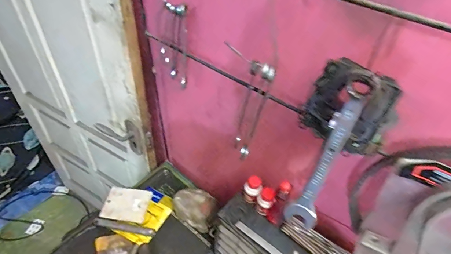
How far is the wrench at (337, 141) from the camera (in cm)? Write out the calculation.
Edge pixels: (372, 72), (303, 224)
Actual size parallel to the image plane ≈ 23.9 cm
Size in pixels = sqrt((372 - 303)^2 + (224 - 72)^2) = 167 px
Focal length ≈ 280 px
Distance = focal length * actual size / size in pixels = 280 * 23.9 / 167 = 40.1 cm
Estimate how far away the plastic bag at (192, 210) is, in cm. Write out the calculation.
Edge pixels: (175, 193), (212, 219)
Actual size parallel to the image plane ≈ 13.8 cm
Size in pixels = sqrt((212 - 175)^2 + (219 - 193)^2) = 45 px
Distance = focal length * actual size / size in pixels = 280 * 13.8 / 45 = 85.9 cm
